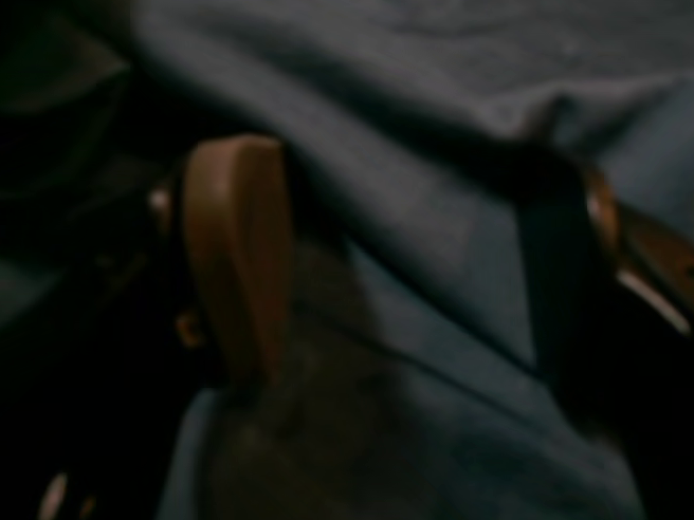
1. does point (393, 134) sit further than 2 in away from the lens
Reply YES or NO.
YES
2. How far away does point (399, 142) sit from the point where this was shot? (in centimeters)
11
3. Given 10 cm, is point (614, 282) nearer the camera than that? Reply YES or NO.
YES
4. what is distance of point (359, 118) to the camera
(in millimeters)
111
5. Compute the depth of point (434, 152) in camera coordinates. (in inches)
4
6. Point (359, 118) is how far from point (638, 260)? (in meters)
0.06
